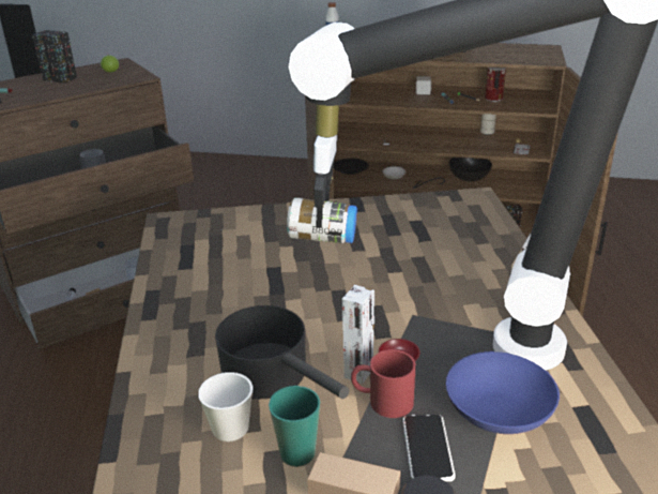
- the cup seen at <295, 432> depth estimate: 1.2 m
- the bowl seen at <502, 392> depth estimate: 1.3 m
- the point at <586, 389> depth estimate: 1.4 m
- the phone seen at <428, 447> depth estimate: 1.2 m
